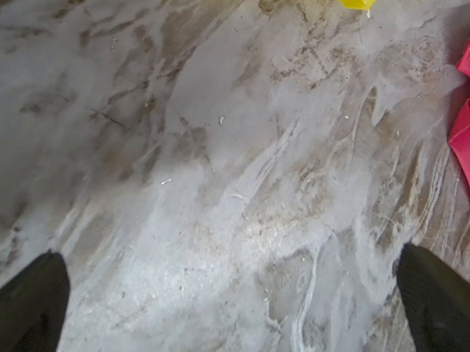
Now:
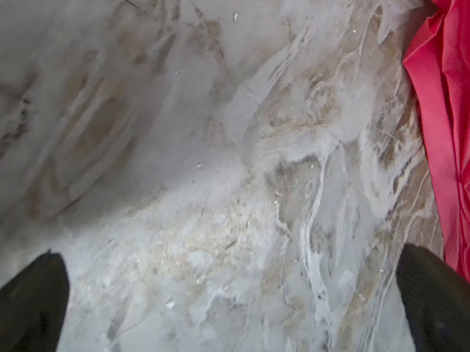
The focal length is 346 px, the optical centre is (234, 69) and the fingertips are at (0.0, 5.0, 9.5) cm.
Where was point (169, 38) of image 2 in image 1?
[154, 151]
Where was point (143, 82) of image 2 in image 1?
[128, 197]
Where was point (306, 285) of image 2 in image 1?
out of view
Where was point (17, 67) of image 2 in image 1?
[8, 198]
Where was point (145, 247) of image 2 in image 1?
out of view
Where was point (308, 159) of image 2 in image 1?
[299, 253]
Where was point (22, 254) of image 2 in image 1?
out of view
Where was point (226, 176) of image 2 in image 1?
[214, 279]
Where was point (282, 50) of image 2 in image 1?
[270, 146]
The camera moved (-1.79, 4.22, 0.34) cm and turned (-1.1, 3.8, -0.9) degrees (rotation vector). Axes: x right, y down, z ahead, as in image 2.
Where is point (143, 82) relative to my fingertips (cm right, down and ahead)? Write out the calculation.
Same point in image 1: (128, 197)
Lens distortion: small
Corrected for the turn = (128, 197) rotated by (1.1, -3.8, 0.9) degrees = (101, 190)
Shift in y = 190 − 82 = 108 px
Pixels from centre = 190 − 69 = 121 px
Depth = (focal length × move down − pixels from centre × move ahead) ÷ shift = (346 × 4.22 − 121 × 0.34) ÷ 108 = (1460.12 − 41.14) ÷ 108 = 1418.98 ÷ 108 = 13.1 cm
Right of the camera = (x − centre x) × depth ÷ focal length = (143 − 234) × 13.1 ÷ 346 = -3.4 cm
Down from the camera = (y − centre y) × depth ÷ focal length = (82 − 69) × 13.1 ÷ 346 = 0.5 cm
Offset = (right, down, depth) − fingertips = (-3.4, 0.5, 13.1) − (0.0, 5.0, 9.5) = (-3.4, -4.5, 3.6) cm
Would closing now pinch that exact spot? no
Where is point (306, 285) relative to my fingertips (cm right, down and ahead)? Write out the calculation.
Same point in image 1: out of view, so can't triangulate
Depth ≈ 17.8 cm
Right of the camera ≈ 3.7 cm
Down from the camera ≈ 10.4 cm
Offset = (right, down, depth) − fingertips = (3.7, 10.4, 17.8) − (0.0, 5.0, 9.5) = (3.7, 5.4, 8.3) cm
Would closing now pinch that exact spot? no
